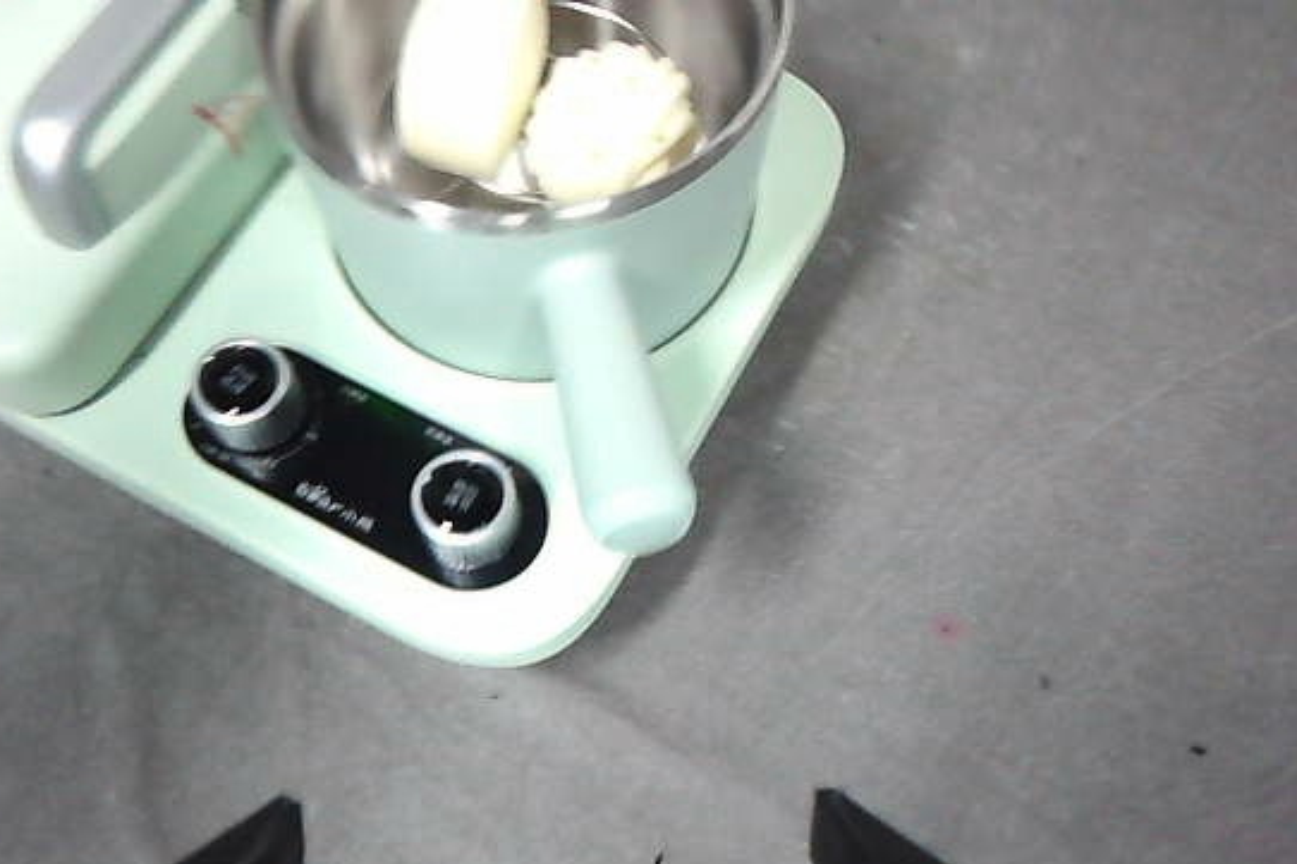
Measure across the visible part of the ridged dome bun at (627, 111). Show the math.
Physical size: about 5.4 cm
Opposite edges: (523, 154), (689, 86)
Apparent size = sqrt((689 - 523)^2 + (154 - 86)^2) = 179 px
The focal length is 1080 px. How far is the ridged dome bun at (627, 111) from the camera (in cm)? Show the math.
Distance = focal length * physical size / apparent size = 1080 * 5.4 / 179 = 32.6 cm
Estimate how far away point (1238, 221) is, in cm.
44.1
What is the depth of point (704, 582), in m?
0.398
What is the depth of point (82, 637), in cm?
40.1
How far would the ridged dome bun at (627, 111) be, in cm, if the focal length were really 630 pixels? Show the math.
Distance = focal length * physical size / apparent size = 630 * 5.4 / 179 = 19.0 cm
